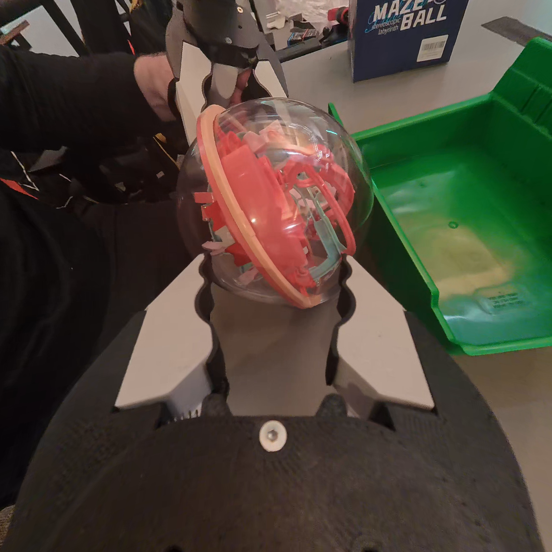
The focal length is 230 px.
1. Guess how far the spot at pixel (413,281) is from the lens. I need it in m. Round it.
0.16 m.
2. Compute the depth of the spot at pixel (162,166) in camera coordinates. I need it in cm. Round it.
100 cm.
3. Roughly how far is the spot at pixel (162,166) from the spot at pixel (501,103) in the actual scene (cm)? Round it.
109 cm.
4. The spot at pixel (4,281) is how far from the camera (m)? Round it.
0.23 m.
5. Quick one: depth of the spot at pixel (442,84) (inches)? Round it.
16 in.
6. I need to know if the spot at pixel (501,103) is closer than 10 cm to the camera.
Nope.
